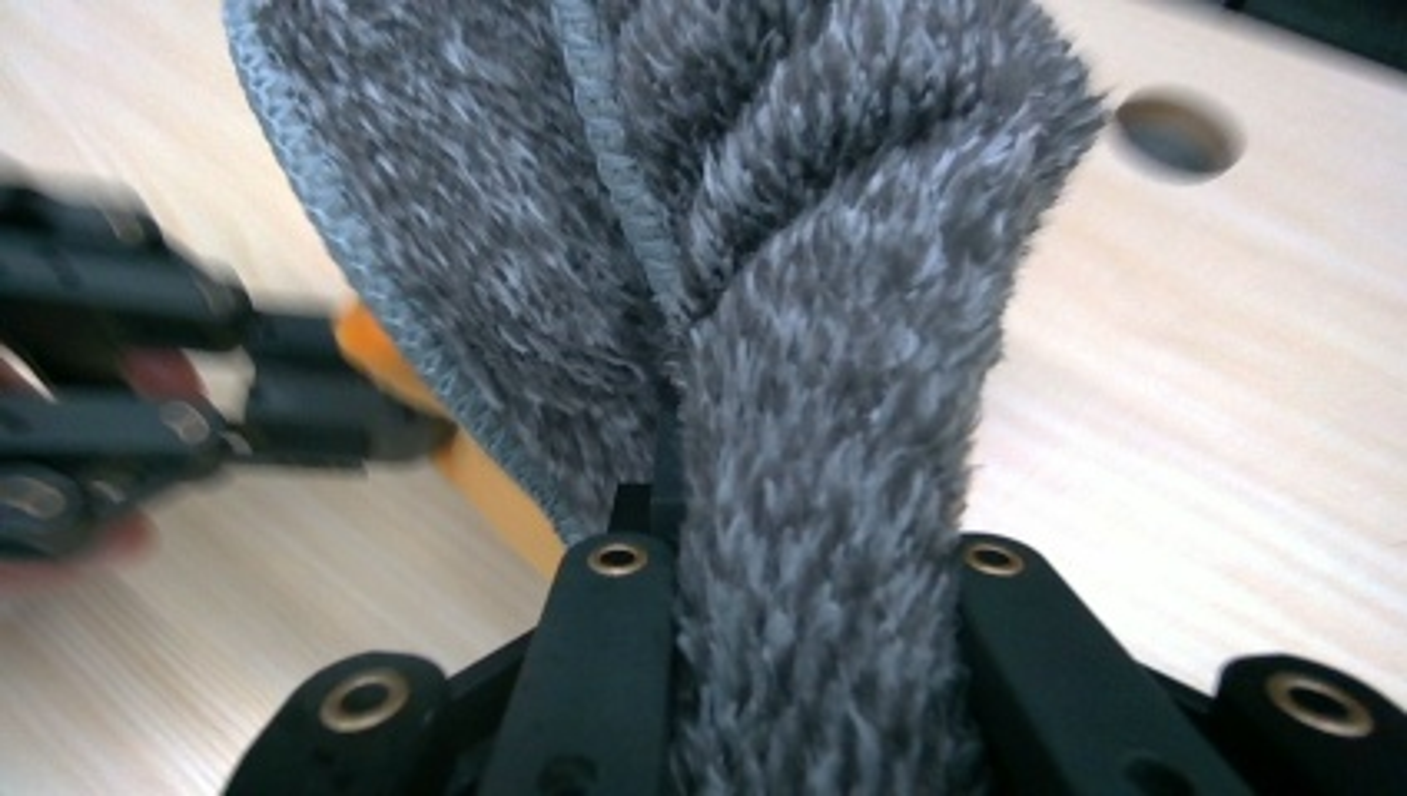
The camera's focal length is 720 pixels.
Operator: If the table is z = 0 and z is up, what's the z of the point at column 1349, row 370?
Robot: 0.000 metres.
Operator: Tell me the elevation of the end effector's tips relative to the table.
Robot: 0.110 metres.
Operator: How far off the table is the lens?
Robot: 0.213 metres.
